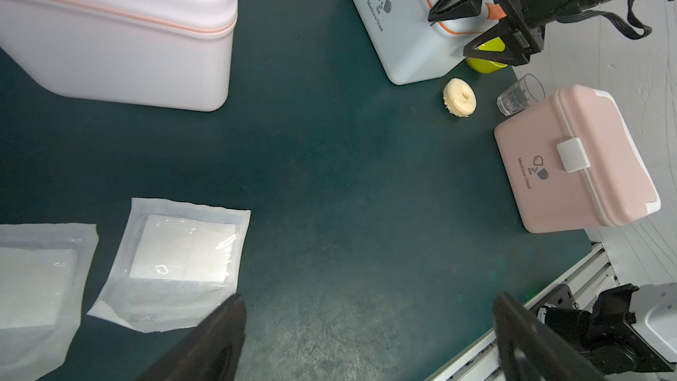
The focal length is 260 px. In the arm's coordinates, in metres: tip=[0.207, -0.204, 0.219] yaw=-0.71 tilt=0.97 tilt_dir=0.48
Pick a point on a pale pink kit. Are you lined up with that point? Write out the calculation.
Pale pink kit: pixel (573, 166)
Going straight down, the gripper lands at: (272, 295)
Gap right in the picture ≈ 0.404 m
Gap up in the picture ≈ 0.165 m
Picture right, in the arm's axes = (cos(yaw), sin(yaw)) = (cos(-0.71), sin(-0.71)) = (0.758, -0.652)
Picture up, in the arm's axes = (-sin(yaw), cos(yaw)) = (0.652, 0.758)
Move = gap right * picture right + gap up * picture up = 0.404 * (0.758, -0.652) + 0.165 * (0.652, 0.758) = (0.414, -0.138) m
Target = tip + move = (0.207, -0.204) + (0.414, -0.138) = (0.621, -0.342) m
Length of the move = sqrt(0.414^2 + (-0.138)^2) = 0.436 m
Lined up (within 0.02 m)? 0.436 >= 0.02, so no
